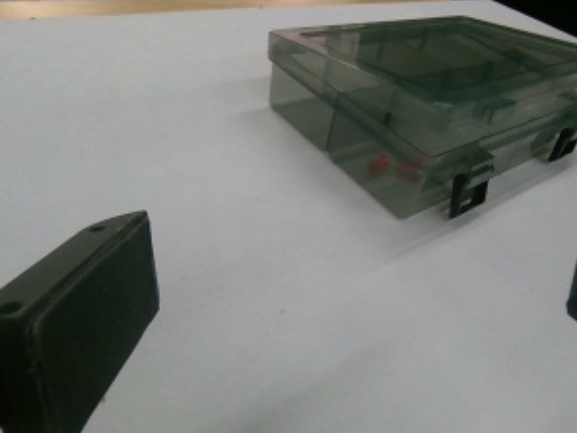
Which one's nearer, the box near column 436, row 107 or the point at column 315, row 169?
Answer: the box near column 436, row 107
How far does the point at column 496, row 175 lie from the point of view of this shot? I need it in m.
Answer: 0.255 metres
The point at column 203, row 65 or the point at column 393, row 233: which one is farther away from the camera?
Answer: the point at column 203, row 65
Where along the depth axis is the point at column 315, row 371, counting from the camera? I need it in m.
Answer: 0.148 metres
